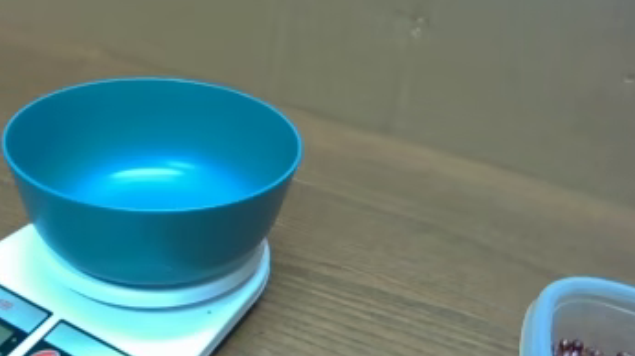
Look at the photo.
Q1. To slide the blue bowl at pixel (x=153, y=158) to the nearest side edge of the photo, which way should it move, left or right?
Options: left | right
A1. left

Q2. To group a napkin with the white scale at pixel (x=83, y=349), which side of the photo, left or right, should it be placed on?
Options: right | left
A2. left

